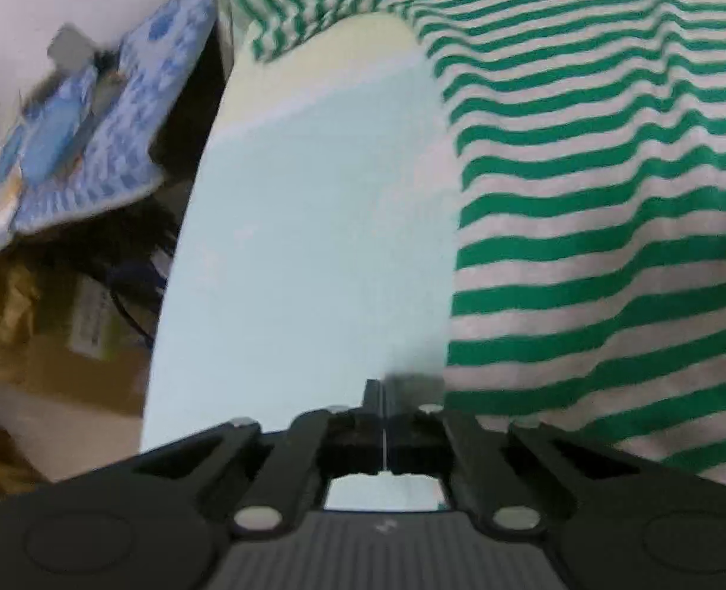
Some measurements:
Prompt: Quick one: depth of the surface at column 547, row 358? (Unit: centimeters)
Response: ~15.7 centimeters

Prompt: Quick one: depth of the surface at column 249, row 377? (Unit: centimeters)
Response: ~20.3 centimeters

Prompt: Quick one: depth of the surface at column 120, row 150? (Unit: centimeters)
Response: ~38.8 centimeters

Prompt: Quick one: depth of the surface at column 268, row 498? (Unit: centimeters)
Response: ~6.6 centimeters

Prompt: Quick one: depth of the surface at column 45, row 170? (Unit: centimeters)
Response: ~42.9 centimeters

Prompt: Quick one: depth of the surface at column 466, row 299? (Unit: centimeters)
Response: ~17.7 centimeters

